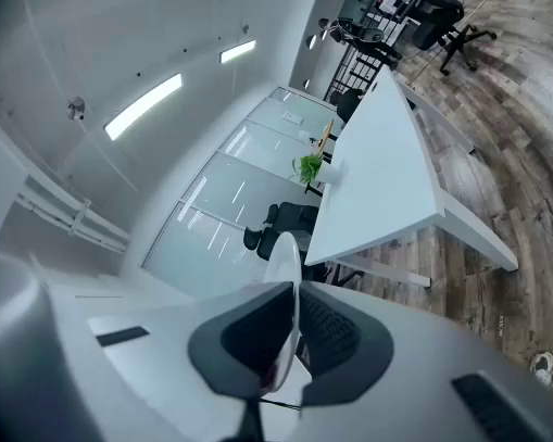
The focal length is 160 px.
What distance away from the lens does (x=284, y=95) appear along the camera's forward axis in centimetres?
375.3

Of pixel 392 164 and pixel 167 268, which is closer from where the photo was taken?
pixel 392 164

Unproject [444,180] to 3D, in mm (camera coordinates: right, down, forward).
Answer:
(1096, -244, 727)

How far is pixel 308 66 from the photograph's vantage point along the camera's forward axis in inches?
134.49

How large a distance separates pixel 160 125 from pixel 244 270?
2735 millimetres

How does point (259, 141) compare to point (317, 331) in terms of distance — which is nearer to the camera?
point (317, 331)

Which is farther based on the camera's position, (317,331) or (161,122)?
(161,122)

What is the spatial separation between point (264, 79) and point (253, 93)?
0.955 m

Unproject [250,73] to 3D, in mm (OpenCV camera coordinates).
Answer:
(-834, -3918, 3444)

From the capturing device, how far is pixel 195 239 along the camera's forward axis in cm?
235.7

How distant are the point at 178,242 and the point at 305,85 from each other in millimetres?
5156

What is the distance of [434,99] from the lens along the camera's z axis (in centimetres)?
87.8

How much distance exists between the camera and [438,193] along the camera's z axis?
0.184 meters

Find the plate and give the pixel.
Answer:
[285,262]

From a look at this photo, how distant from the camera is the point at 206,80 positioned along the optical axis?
8.261ft

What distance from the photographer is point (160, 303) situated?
6.485ft

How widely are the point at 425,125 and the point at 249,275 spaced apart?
2.711 meters

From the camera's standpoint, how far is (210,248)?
2353 mm
